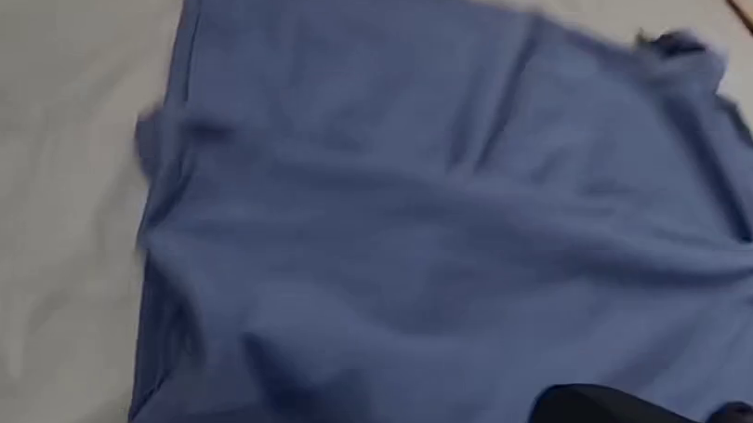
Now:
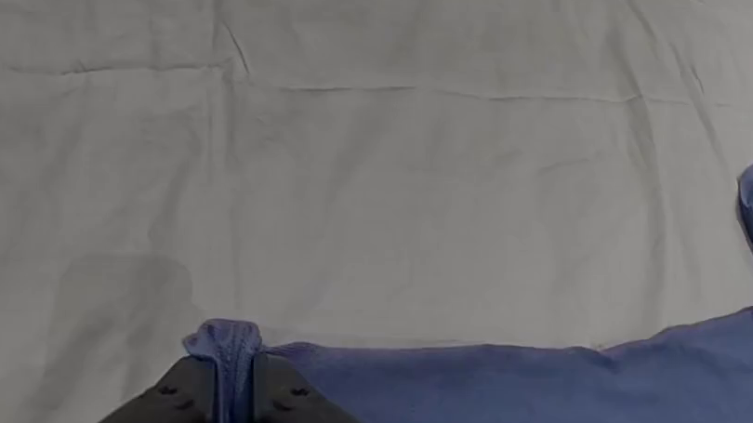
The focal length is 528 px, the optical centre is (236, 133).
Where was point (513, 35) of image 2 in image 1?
out of view
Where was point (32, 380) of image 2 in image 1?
[120, 71]
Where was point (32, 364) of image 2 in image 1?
[122, 62]
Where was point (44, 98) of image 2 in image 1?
out of view
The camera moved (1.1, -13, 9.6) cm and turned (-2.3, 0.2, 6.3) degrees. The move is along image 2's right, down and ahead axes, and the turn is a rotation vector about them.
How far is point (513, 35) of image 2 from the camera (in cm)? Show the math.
In image 1: out of view, so can't triangulate
Depth ≈ 36.6 cm
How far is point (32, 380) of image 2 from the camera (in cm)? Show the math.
In image 1: (120, 71)
Lens distortion: too large to triangulate
Depth ≈ 17.6 cm
